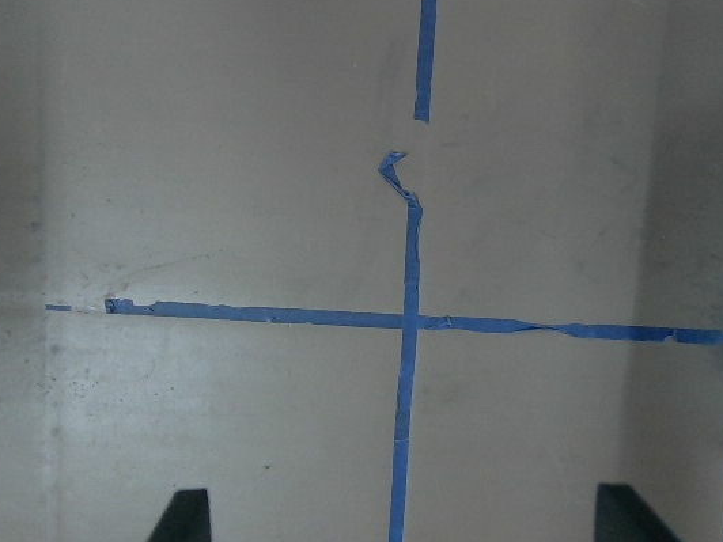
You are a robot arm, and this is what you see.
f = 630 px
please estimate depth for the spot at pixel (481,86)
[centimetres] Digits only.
41.0
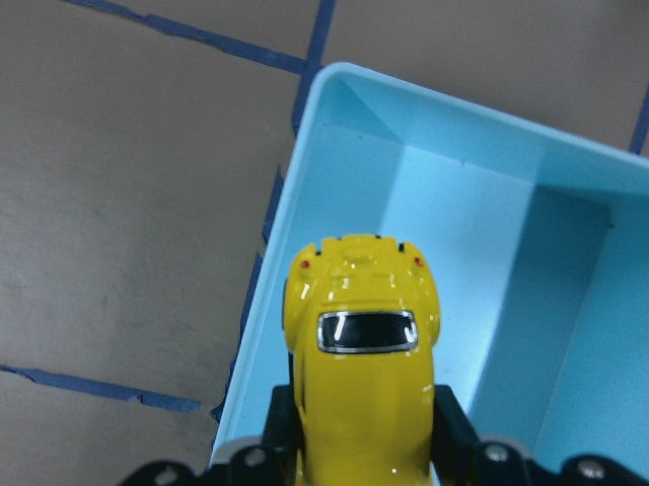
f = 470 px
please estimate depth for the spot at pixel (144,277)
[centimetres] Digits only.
30.9
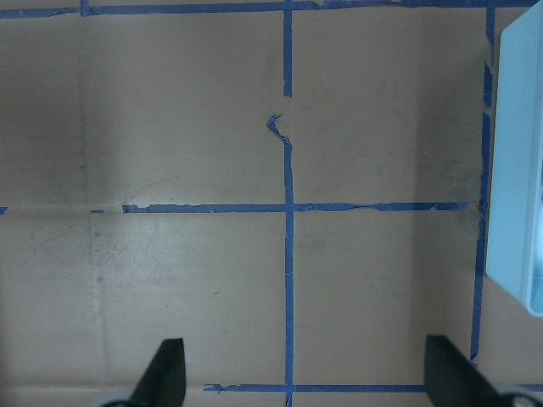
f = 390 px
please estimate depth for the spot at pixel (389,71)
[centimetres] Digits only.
46.6
